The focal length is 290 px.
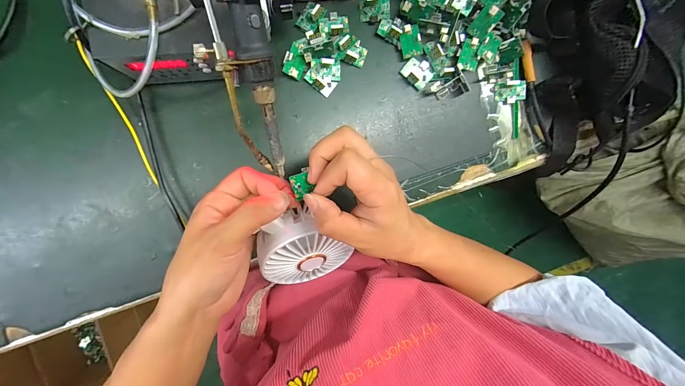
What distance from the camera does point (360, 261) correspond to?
1.129ft

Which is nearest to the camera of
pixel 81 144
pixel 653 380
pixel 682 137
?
pixel 653 380

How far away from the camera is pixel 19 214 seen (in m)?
0.281

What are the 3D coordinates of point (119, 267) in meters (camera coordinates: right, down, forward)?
(-0.227, 0.076, 0.295)

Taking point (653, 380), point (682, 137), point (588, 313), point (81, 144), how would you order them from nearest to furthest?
point (653, 380)
point (588, 313)
point (81, 144)
point (682, 137)

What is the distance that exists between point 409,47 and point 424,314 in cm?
26.1

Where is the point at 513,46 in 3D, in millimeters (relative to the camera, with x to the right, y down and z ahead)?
(176, -151, 298)

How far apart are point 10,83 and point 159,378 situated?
0.300 meters

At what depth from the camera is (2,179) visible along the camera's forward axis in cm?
27.6

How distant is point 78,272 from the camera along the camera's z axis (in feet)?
0.951

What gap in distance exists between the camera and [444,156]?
12.88 inches

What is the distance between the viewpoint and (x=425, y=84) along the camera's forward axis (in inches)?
12.28

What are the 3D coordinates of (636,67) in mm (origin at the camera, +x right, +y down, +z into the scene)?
(273, -117, 269)

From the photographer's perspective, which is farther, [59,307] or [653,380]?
[59,307]

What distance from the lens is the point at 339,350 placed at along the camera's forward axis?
223 mm

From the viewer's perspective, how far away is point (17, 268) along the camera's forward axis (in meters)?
0.284

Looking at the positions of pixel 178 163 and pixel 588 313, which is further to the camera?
pixel 178 163

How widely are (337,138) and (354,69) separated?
5.51 inches

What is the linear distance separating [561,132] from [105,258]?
1.661 feet

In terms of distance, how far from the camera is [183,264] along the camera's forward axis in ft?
0.638

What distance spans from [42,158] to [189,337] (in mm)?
239

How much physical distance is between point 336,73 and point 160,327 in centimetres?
26.5

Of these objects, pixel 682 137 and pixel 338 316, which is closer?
pixel 338 316
